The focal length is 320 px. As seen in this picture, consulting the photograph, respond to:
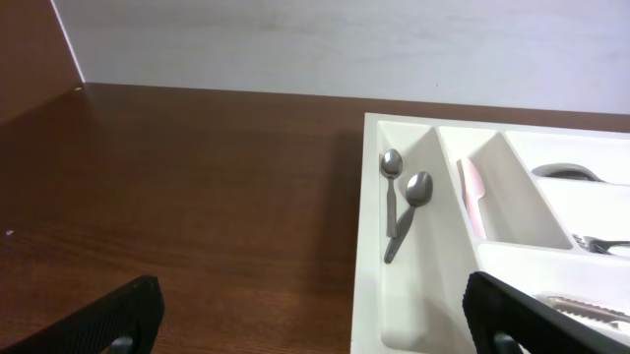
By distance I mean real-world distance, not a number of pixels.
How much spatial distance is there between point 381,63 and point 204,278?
47.3cm

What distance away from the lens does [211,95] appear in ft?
2.023

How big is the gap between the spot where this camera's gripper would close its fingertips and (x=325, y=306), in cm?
18.4

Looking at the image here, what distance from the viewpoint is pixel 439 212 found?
326 mm

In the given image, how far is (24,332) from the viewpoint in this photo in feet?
0.798

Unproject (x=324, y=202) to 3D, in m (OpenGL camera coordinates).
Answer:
(0.009, -0.028, -0.369)

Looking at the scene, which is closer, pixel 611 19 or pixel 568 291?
pixel 568 291

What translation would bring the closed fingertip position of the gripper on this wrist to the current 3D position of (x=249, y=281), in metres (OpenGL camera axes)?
(-0.058, -0.058, -0.187)

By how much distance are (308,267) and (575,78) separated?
1.921 ft

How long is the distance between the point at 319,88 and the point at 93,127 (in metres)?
0.393

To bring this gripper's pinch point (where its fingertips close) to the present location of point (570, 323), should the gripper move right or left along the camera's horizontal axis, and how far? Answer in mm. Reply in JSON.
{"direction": "right", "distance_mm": 52}

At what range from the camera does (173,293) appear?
0.272 meters

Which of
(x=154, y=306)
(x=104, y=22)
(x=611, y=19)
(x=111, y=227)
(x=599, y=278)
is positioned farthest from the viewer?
(x=104, y=22)

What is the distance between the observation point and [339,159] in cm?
44.0

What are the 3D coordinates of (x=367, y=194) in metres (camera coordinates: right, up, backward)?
(0.048, -0.015, -0.297)

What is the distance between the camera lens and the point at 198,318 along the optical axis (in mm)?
255

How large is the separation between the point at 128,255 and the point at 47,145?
0.295 metres

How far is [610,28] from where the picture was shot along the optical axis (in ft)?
1.654

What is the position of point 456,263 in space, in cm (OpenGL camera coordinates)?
(11.9, -7.2, -26.9)

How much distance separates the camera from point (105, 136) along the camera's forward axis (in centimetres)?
48.6

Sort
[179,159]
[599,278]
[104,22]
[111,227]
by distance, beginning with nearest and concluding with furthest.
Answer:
[599,278]
[111,227]
[179,159]
[104,22]

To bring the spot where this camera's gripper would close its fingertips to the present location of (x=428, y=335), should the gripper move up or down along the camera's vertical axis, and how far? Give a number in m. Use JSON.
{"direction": "down", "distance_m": 0.088}

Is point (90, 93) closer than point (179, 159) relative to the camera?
No

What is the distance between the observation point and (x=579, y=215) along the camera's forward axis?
341 mm

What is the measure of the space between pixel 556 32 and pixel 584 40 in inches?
1.88

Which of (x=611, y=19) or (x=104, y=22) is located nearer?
(x=611, y=19)

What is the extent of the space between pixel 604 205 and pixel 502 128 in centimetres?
13.8
